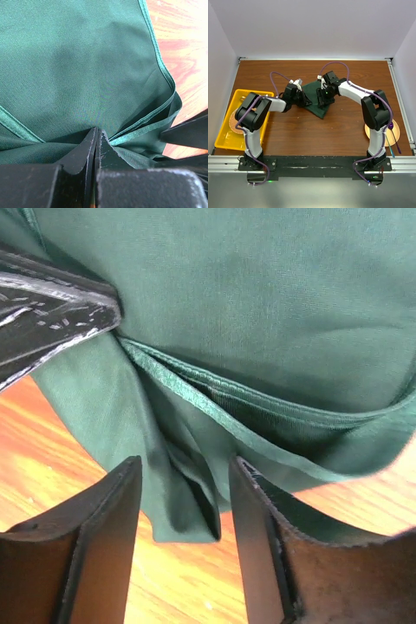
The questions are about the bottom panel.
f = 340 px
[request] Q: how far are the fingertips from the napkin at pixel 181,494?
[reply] about 2.9 cm
